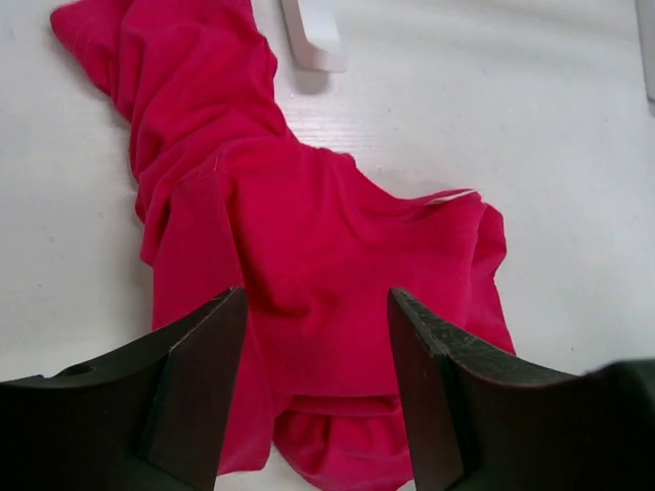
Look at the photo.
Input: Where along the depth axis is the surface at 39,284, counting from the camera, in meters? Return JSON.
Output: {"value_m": 0.204}
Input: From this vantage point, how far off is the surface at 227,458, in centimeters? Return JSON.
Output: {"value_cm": 19.9}
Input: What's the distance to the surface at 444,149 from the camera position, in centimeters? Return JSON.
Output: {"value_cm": 33.7}
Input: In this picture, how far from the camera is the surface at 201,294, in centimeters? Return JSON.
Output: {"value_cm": 19.0}
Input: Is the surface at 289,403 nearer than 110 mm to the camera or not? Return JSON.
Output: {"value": false}
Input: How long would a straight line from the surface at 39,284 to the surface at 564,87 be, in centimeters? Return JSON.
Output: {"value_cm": 49.2}
